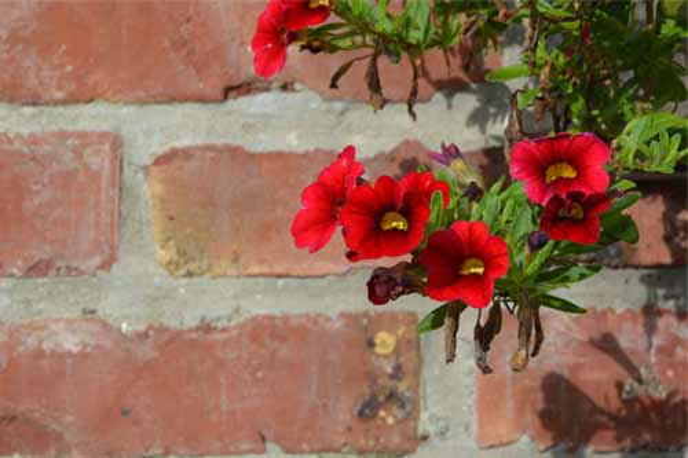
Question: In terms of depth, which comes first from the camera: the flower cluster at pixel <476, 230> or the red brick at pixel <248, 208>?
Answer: The flower cluster

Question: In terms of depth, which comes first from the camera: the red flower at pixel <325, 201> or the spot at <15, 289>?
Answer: The red flower at pixel <325, 201>

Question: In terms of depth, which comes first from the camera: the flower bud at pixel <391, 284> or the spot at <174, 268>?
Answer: The flower bud at pixel <391, 284>

